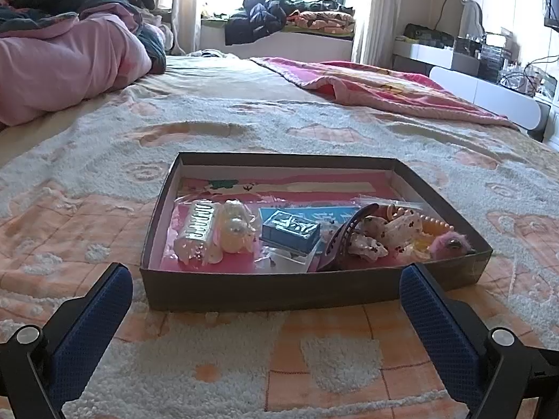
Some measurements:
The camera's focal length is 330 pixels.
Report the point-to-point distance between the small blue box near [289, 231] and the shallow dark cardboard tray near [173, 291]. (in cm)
10.1 centimetres.

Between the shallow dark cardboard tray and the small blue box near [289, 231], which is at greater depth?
The small blue box.

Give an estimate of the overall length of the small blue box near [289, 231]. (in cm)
4.6 centimetres.

